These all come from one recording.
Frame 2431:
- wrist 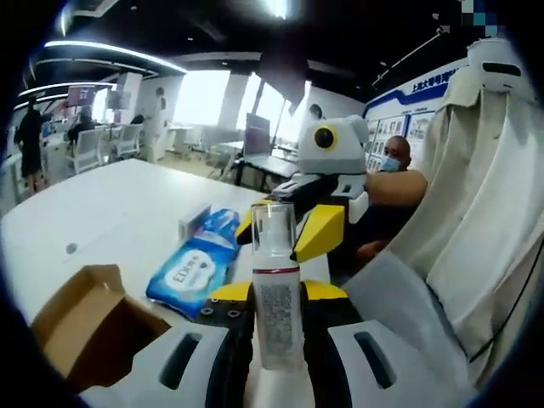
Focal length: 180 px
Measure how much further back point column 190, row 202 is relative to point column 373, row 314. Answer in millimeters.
314
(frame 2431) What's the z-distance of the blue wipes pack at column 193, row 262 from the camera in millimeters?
292
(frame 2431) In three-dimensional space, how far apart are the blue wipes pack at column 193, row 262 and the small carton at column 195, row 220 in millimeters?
125
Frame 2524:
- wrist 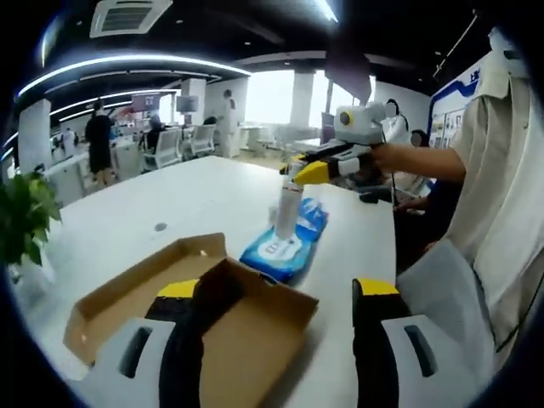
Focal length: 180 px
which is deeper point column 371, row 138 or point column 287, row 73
point column 287, row 73
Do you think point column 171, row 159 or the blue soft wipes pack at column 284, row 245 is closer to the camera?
blue soft wipes pack at column 284, row 245
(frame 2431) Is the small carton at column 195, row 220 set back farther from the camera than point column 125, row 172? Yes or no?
No
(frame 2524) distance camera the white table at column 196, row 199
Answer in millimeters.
594
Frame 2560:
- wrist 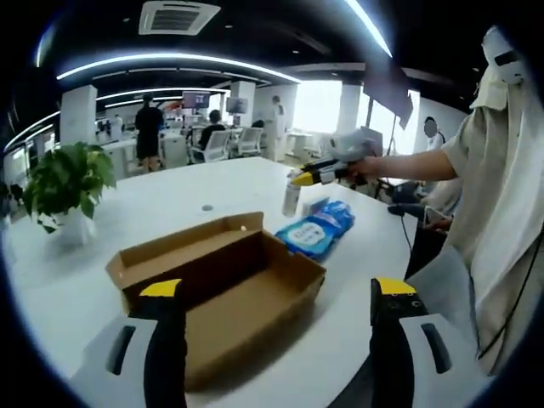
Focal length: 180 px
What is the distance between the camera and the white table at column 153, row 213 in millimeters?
497
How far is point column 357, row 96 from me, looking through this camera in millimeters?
4004
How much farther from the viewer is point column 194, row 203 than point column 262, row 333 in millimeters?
423
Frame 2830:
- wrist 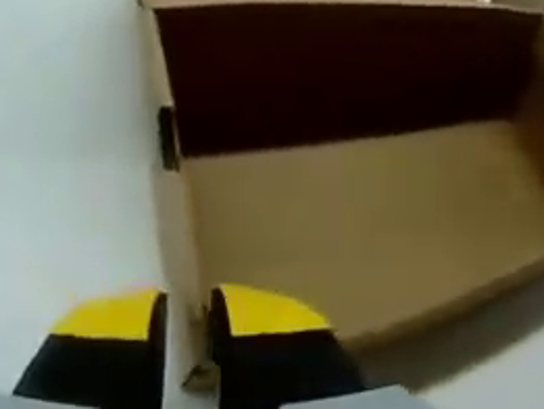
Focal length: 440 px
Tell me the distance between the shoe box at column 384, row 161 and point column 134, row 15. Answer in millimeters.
213
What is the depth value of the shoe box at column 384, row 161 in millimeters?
274
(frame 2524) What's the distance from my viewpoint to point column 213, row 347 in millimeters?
188
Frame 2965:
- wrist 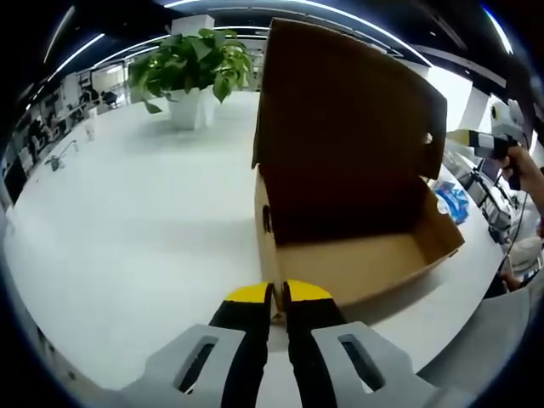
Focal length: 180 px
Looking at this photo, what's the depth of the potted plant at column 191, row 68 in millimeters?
283
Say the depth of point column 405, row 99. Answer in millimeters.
170
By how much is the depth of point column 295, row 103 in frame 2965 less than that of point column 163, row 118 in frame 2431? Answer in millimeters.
2566
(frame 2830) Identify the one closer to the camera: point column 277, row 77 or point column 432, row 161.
point column 277, row 77
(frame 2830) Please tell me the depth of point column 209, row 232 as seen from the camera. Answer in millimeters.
224
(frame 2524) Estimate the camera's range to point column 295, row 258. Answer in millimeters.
345
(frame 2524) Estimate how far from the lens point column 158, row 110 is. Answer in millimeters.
2397
